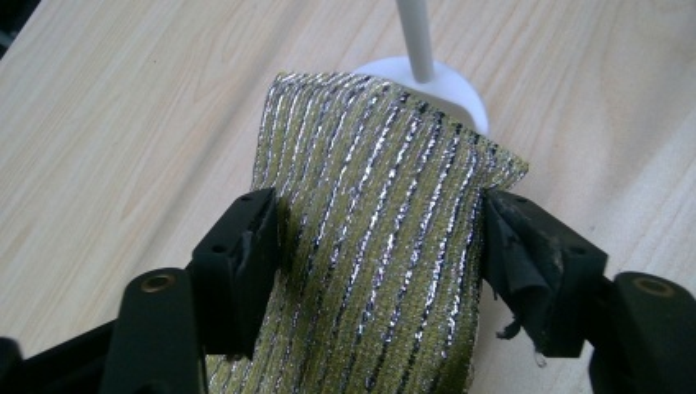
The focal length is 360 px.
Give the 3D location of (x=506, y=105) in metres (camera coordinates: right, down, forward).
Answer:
(0.065, -0.037, 0.145)

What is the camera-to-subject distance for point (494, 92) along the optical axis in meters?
0.15

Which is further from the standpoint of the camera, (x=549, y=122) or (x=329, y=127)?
(x=549, y=122)

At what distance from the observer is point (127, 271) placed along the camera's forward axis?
178mm

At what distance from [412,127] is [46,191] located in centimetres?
22.3

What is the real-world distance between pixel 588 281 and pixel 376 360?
4.8 centimetres

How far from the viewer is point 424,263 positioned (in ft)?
0.28

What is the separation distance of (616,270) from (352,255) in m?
0.10

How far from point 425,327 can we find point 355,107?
58 mm

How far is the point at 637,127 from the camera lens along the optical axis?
132 mm

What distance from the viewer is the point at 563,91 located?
14.1 cm

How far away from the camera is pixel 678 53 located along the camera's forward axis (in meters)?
0.13

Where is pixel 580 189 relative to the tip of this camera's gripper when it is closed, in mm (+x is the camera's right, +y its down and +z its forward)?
(77, -10, 18)

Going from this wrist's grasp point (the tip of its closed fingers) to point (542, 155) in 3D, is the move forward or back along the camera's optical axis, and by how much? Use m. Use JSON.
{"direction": "forward", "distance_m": 0.024}

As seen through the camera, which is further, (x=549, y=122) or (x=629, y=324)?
(x=549, y=122)

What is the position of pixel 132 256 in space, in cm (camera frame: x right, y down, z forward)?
(-10.9, 3.0, 17.9)

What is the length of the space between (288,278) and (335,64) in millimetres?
115

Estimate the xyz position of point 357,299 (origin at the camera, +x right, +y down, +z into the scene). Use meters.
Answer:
(0.002, 0.025, 0.087)

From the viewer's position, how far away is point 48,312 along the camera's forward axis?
18.5 centimetres

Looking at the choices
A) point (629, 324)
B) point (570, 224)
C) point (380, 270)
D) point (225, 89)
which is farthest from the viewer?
point (225, 89)

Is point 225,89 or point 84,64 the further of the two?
point 84,64

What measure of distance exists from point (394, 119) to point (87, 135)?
0.20 meters

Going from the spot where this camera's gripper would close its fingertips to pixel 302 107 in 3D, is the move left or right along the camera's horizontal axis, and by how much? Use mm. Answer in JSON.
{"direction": "left", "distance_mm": 23}

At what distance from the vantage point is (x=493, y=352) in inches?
5.02

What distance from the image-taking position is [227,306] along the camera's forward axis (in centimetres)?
6.8

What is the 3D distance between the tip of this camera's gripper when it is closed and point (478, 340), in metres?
0.06

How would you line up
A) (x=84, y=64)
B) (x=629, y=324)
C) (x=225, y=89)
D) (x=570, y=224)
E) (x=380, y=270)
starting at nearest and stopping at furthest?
1. (x=629, y=324)
2. (x=380, y=270)
3. (x=570, y=224)
4. (x=225, y=89)
5. (x=84, y=64)
